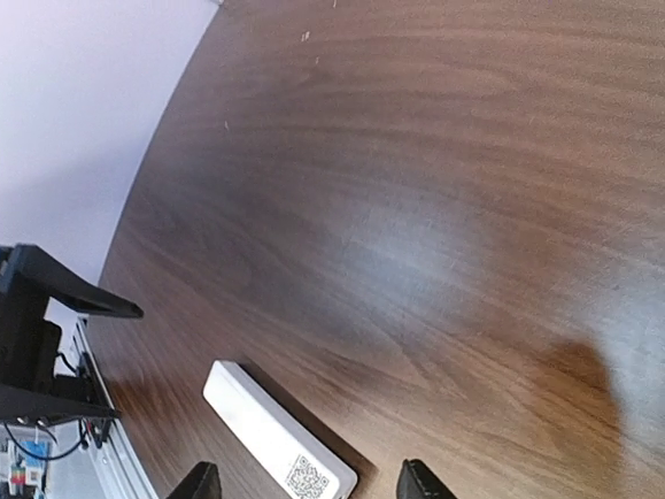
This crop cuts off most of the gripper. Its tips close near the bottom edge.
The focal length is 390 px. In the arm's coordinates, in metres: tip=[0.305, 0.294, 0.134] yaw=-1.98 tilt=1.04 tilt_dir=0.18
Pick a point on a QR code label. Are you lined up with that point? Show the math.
QR code label: at (306, 482)
Where the gripper would land if lowered straight down: (473, 443)
Gap right in the image ≈ -0.097 m
Gap up in the image ≈ -0.020 m
Image right, in the arm's axes = (cos(yaw), sin(yaw)) = (cos(-1.98), sin(-1.98)) = (-0.398, -0.917)
Image up, in the arm's axes = (-sin(yaw), cos(yaw)) = (0.917, -0.398)
Move = gap right · image right + gap up · image up = -0.097 · (-0.398, -0.917) + (-0.020) · (0.917, -0.398) = (0.020, 0.097) m
New position = tip + move = (0.305, 0.294) + (0.020, 0.097) = (0.325, 0.391) m
Distance to move = √(0.020² + 0.097²) = 0.099 m
Lined up (within 0.02 m)? 0.099 ≥ 0.02, so no
